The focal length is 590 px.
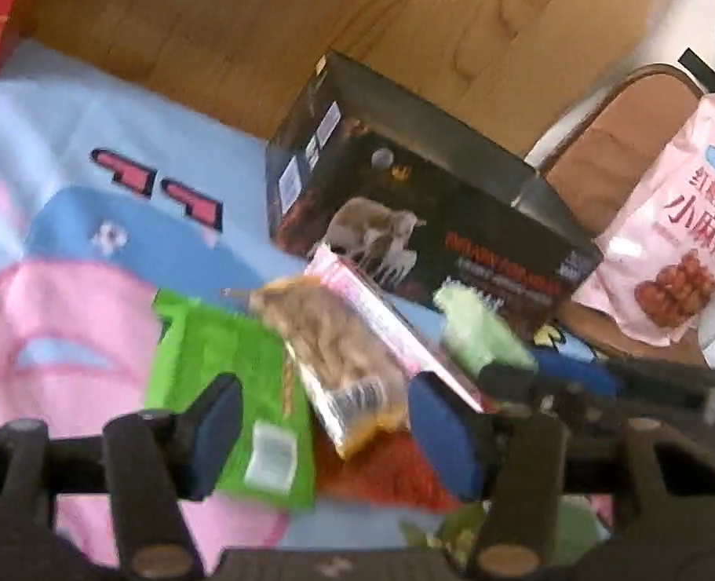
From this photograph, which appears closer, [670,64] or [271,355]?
[271,355]

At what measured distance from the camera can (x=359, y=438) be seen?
21.4 centimetres

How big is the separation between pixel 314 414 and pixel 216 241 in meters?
0.11

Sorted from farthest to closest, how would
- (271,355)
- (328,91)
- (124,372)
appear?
1. (328,91)
2. (271,355)
3. (124,372)

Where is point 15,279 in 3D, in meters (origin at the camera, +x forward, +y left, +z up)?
(0.191, 0.127, 0.002)

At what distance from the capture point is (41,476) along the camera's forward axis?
7.4cm

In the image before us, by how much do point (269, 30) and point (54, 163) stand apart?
0.20 metres

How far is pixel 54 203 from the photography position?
0.23 m

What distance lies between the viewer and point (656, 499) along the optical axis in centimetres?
6.9

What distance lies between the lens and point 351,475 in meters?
0.22

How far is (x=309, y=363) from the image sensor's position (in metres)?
0.22

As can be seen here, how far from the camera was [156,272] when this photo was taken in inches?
9.48

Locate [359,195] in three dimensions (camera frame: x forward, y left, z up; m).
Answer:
(0.292, -0.001, 0.048)

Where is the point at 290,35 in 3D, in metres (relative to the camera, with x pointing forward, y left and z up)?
(0.384, 0.046, 0.179)

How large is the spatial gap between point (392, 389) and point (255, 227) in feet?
0.42

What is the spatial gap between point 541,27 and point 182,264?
12.62 inches

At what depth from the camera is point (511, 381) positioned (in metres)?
0.25

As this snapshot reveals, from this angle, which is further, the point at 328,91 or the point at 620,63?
the point at 620,63

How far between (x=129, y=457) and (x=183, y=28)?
0.36m

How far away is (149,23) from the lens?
13.91 inches

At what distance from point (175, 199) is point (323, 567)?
252 mm

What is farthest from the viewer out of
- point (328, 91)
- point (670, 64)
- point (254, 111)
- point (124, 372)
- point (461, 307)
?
point (670, 64)

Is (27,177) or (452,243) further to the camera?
(452,243)
